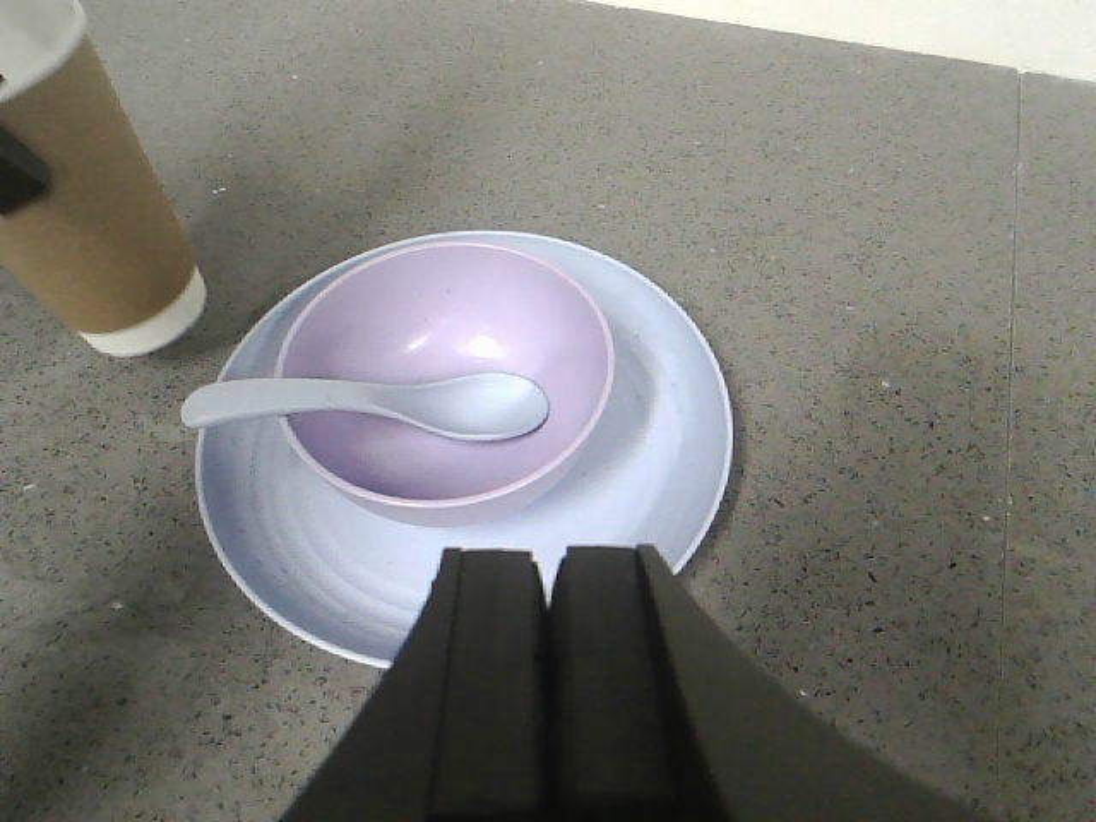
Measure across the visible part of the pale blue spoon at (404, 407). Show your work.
Actual size ~ 15.0 cm
Endpoints: (182, 407), (548, 407)
Size in the image = 548 - 182 = 366 px
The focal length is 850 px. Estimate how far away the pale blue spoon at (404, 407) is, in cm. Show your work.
Depth = focal length * actual size / size in the image = 850 * 15.0 / 366 = 34.8 cm
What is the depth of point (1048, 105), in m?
0.534
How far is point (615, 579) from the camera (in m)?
0.109
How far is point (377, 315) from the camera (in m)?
0.380
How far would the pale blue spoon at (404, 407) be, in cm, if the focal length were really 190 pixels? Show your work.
Depth = focal length * actual size / size in the image = 190 * 15.0 / 366 = 7.8 cm
